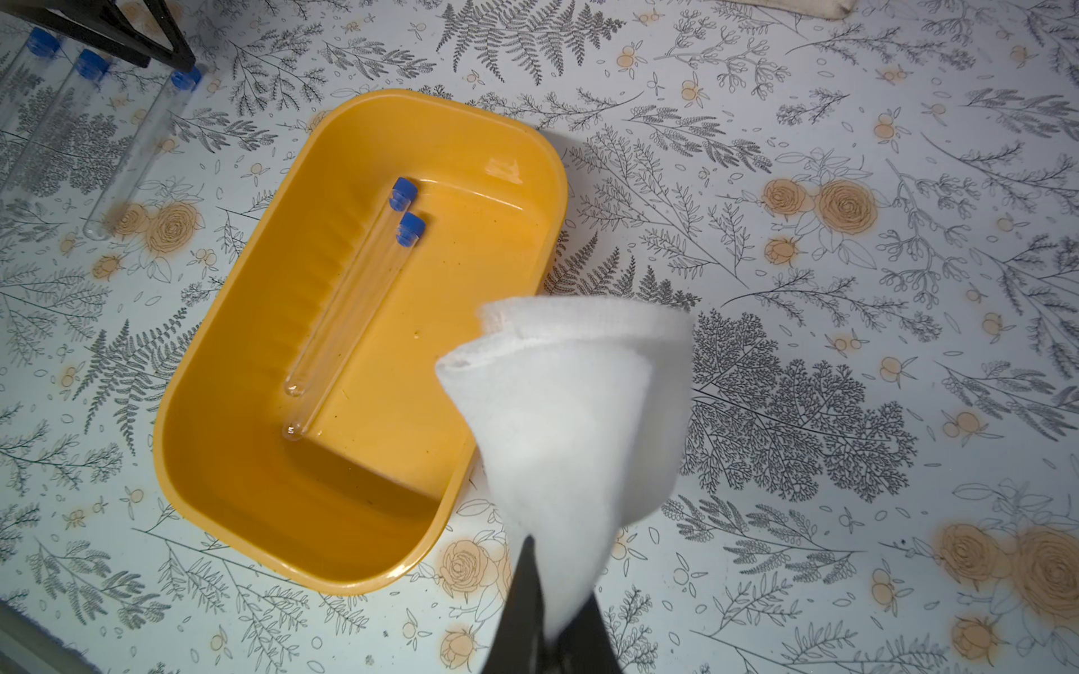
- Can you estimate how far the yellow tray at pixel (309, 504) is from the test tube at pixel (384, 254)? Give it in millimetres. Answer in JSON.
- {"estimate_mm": 159}
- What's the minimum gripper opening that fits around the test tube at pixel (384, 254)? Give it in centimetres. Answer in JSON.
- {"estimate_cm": 3.0}
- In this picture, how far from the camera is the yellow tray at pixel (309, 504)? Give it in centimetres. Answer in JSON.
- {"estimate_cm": 22.2}
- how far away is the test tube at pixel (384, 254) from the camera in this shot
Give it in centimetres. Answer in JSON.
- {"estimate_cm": 27.5}
